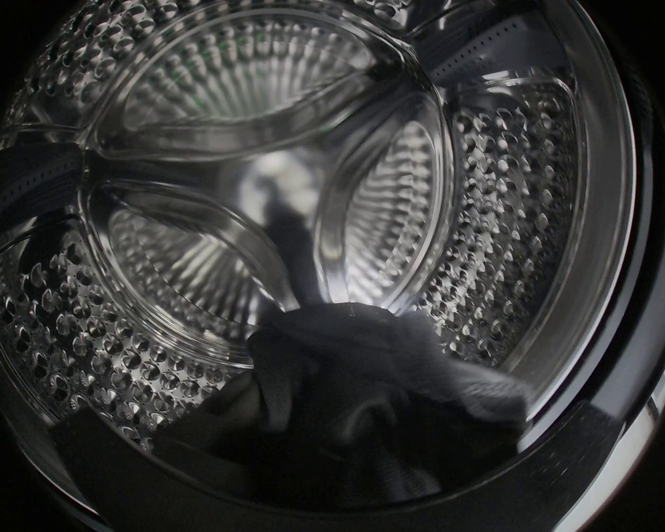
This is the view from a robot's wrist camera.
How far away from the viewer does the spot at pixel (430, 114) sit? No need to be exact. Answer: 18 centimetres.
